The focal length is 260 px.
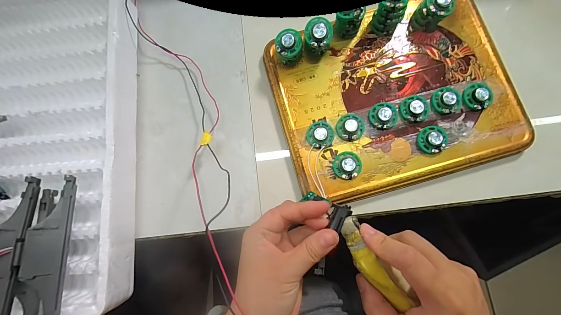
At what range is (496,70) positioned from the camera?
0.269 metres

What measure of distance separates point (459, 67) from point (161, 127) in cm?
33.3

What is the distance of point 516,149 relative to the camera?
25.5cm

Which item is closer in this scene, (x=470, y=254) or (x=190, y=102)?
(x=190, y=102)

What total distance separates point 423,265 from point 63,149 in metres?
0.361

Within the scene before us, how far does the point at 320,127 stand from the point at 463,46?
0.179 meters

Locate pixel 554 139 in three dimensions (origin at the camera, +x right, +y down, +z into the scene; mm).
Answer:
(283, -18, 264)

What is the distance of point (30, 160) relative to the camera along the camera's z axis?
28.8 cm

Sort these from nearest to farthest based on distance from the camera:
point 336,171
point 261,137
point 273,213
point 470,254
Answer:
point 273,213, point 336,171, point 261,137, point 470,254

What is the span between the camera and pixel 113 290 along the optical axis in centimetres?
23.3

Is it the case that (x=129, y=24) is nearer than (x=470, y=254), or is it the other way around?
(x=129, y=24)

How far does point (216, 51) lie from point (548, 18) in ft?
1.289

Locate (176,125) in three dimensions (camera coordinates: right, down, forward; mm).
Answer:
(-120, -37, 297)

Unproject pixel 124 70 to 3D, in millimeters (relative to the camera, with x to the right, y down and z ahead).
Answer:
(-168, -94, 277)

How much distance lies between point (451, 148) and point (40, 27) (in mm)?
467

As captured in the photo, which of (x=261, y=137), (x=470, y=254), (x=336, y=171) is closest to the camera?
(x=336, y=171)

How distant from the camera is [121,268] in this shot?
0.807 ft

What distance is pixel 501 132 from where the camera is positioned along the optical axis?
259 mm

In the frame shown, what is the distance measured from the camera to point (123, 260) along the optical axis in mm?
250

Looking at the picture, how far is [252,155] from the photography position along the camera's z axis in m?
0.286

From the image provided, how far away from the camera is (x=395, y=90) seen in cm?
27.1

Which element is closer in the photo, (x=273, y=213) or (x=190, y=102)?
(x=273, y=213)

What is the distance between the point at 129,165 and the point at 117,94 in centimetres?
7.5
